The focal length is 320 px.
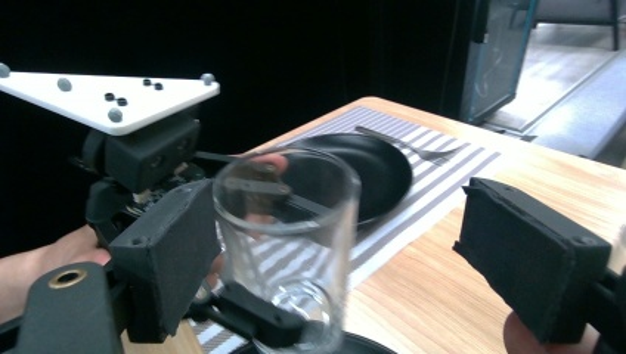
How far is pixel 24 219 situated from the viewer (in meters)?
0.853

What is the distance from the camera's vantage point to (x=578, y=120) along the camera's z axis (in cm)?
171.2

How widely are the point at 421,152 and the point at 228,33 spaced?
914 mm

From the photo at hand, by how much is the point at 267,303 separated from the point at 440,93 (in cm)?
149.0

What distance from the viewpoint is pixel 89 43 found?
892 mm

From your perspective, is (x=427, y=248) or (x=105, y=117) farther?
(x=427, y=248)

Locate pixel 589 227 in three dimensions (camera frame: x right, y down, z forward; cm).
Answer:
(28.9, 5.3, 33.0)

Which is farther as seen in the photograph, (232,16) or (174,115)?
(232,16)

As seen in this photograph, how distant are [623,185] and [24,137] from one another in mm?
1157

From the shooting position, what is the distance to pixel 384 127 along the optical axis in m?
0.562

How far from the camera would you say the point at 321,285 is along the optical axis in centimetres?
13.5

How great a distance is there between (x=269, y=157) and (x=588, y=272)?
0.439ft

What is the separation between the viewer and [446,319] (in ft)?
0.895

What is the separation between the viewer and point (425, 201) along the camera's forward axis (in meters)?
0.395

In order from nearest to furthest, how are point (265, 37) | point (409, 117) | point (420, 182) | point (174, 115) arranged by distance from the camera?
point (174, 115), point (420, 182), point (409, 117), point (265, 37)

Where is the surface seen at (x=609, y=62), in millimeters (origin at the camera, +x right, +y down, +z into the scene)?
(2108, -810, 2264)

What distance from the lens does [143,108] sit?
137 mm
